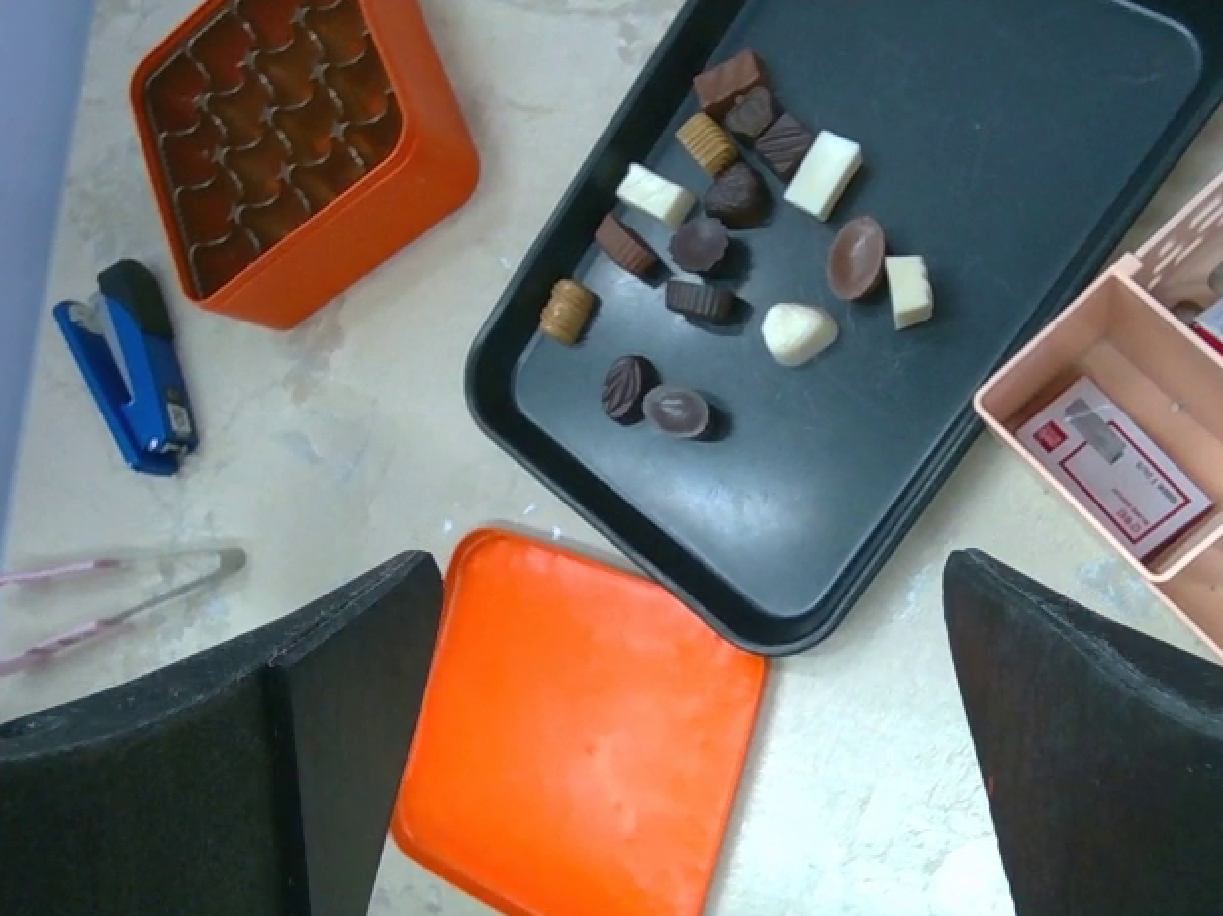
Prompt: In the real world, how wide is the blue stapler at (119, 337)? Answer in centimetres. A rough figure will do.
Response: about 6 centimetres

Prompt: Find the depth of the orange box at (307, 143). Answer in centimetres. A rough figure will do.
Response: about 50 centimetres

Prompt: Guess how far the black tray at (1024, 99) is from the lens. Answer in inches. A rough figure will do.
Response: about 15 inches

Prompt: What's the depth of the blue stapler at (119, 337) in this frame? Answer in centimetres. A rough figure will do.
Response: about 57 centimetres

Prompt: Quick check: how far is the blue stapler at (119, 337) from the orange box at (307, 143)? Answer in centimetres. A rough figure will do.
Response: about 20 centimetres

